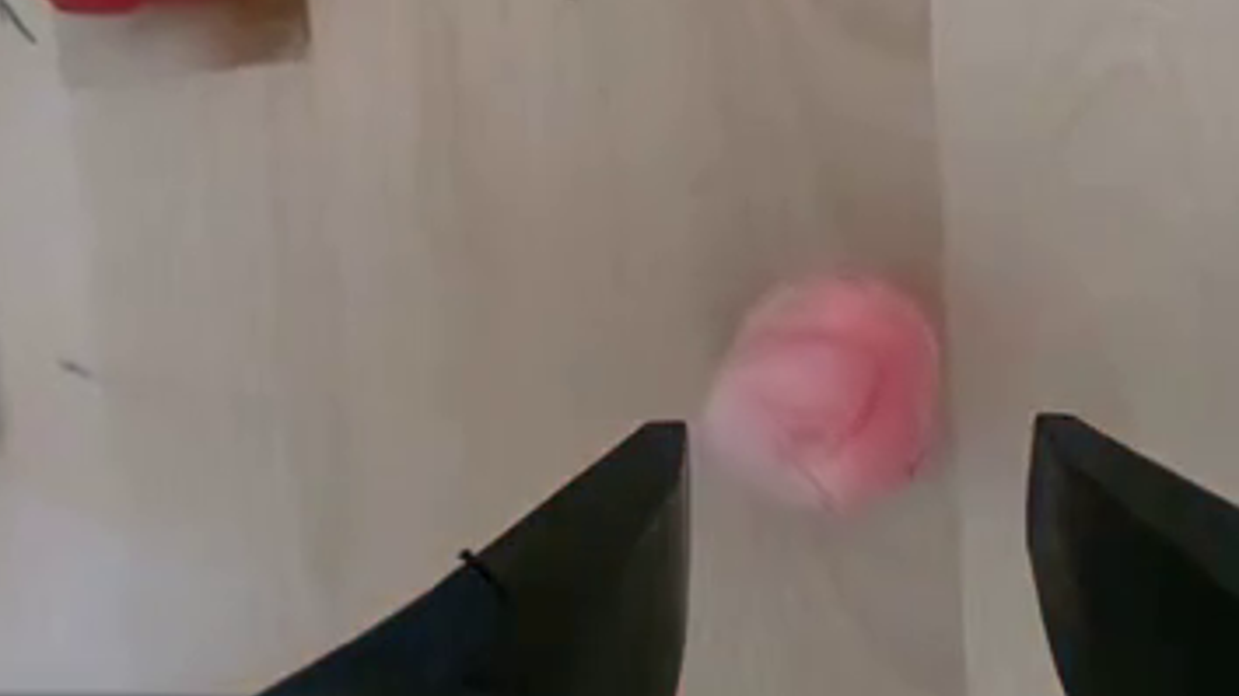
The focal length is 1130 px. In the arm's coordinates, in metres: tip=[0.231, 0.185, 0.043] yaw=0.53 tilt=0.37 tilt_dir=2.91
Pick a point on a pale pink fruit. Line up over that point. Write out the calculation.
Pale pink fruit: at (824, 393)
Where the gripper would land: (905, 393)
Error right in the picture ≈ -0.009 m
Error up in the picture ≈ 0.001 m
Picture right, in the arm's axes = (cos(yaw), sin(yaw)) = (cos(0.53), sin(0.53)) = (0.863, 0.506)
Picture up, in the arm's axes = (-sin(yaw), cos(yaw)) = (-0.506, 0.863)
Move = error right · picture right + error up · picture up = -0.009 · (0.863, 0.506) + 0.001 · (-0.506, 0.863) = (-0.008, -0.004) m
New position = tip + move = (0.231, 0.185) + (-0.008, -0.004) = (0.223, 0.181) m
Length of the move = √((-0.008)² + (-0.004)²) = 0.009 m
Lined up already (within 0.02 m)? 0.009 < 0.02, so yes
